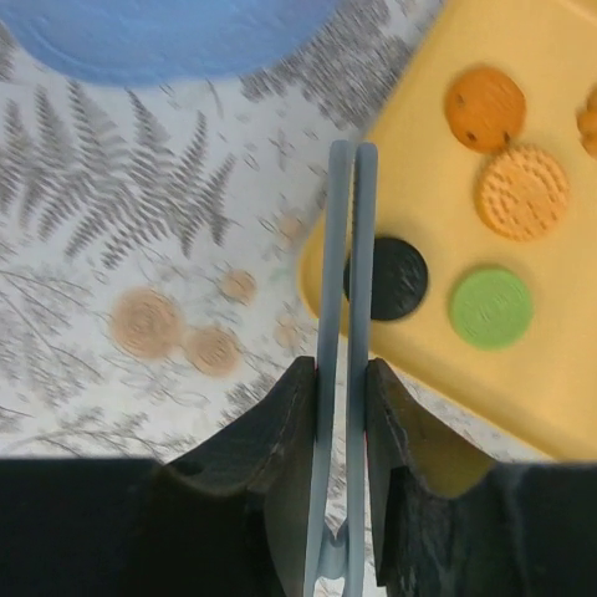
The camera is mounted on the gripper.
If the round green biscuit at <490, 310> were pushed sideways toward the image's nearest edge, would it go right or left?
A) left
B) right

B

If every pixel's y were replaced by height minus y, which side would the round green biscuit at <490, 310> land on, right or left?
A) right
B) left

A

